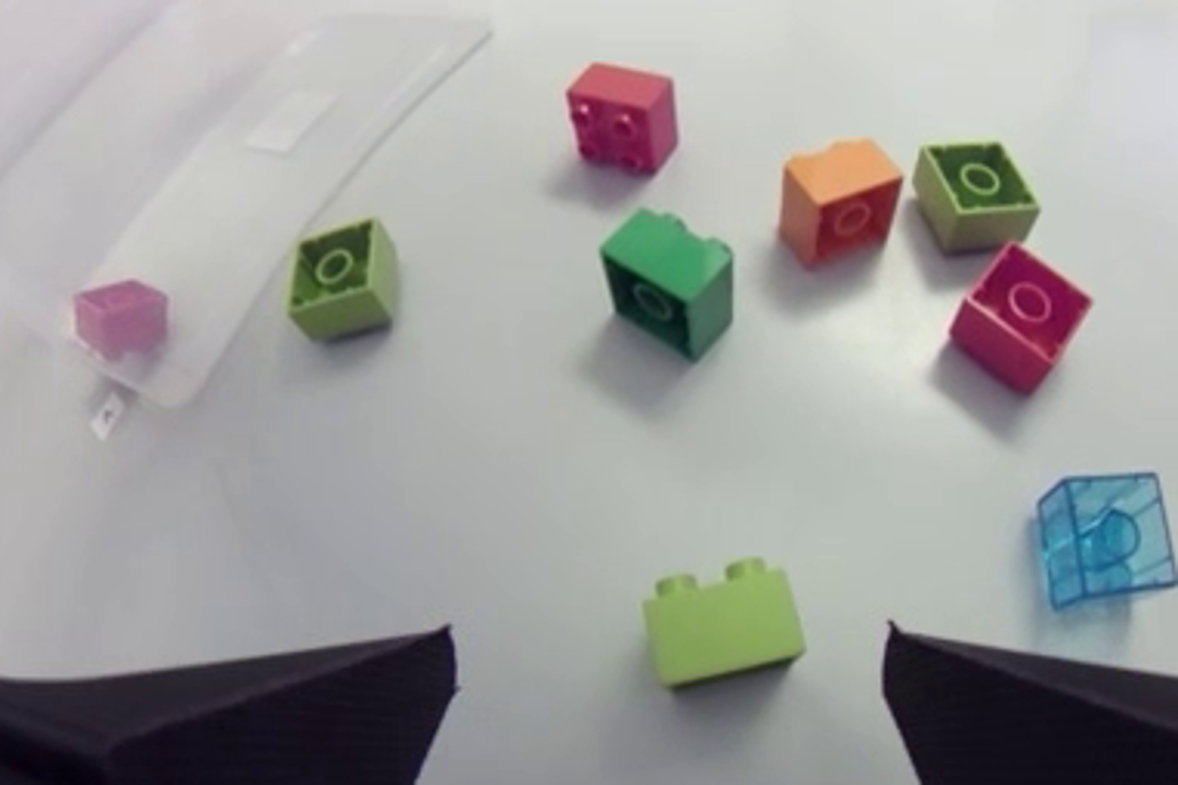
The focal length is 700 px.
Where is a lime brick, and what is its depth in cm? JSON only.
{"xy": [725, 622], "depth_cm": 14.4}
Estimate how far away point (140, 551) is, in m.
0.195
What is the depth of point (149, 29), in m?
0.363
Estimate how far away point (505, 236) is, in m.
0.227
